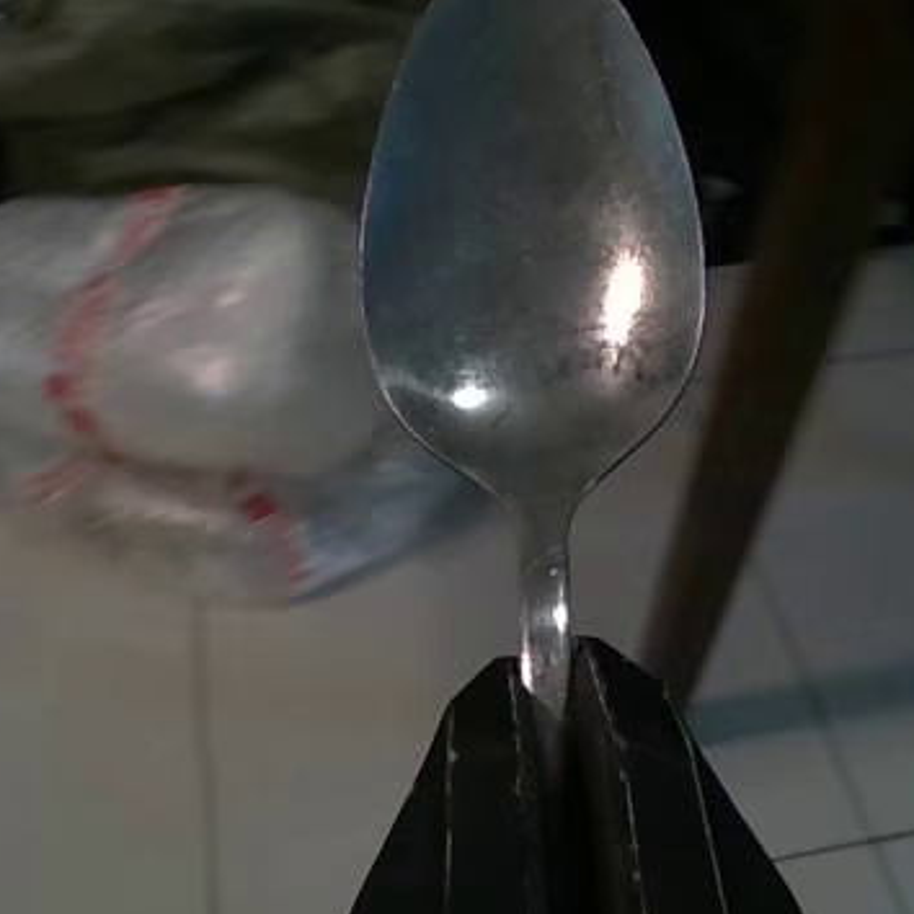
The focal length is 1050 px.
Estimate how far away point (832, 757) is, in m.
0.930
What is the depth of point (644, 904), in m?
0.070
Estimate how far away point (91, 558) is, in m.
1.033
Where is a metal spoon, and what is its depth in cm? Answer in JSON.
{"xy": [533, 246], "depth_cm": 12.4}
